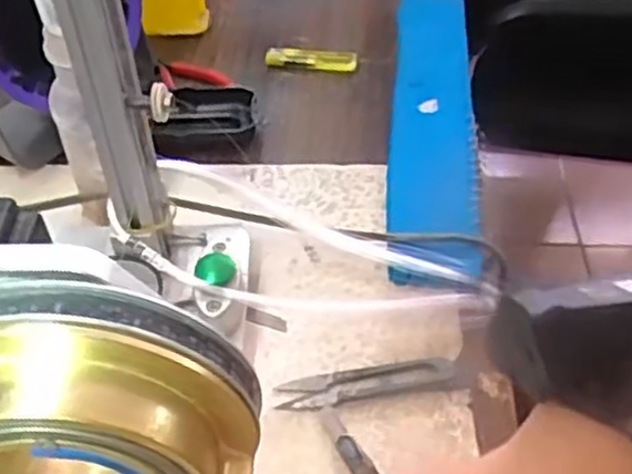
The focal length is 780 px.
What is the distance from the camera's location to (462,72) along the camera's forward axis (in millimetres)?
637

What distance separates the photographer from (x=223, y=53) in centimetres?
69.0

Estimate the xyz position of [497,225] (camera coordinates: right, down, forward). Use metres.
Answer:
(0.323, -0.021, 1.395)

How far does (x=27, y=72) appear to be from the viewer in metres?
0.553

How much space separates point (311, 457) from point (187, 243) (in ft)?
0.533

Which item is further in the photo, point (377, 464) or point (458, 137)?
point (458, 137)

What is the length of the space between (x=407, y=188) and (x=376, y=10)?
0.783 feet

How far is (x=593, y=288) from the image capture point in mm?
320

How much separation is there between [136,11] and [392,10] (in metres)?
0.247

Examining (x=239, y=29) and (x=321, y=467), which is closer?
(x=321, y=467)

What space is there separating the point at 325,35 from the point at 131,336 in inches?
20.10

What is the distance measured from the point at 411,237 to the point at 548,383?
0.228m

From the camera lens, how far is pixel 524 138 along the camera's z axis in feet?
3.326

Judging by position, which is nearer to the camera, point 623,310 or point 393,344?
point 623,310

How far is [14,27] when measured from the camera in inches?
20.86

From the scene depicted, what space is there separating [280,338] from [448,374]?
105mm

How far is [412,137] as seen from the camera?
23.78 inches

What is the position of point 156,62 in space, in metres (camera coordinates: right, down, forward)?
(-0.135, -0.148, 0.665)

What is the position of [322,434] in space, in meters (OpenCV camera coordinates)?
(0.004, 0.110, 0.435)

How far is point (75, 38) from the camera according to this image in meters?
0.374

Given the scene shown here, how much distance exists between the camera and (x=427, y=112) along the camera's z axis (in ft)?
2.011

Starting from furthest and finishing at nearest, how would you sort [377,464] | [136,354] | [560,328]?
[377,464], [560,328], [136,354]

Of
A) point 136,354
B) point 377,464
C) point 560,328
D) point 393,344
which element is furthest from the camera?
point 393,344
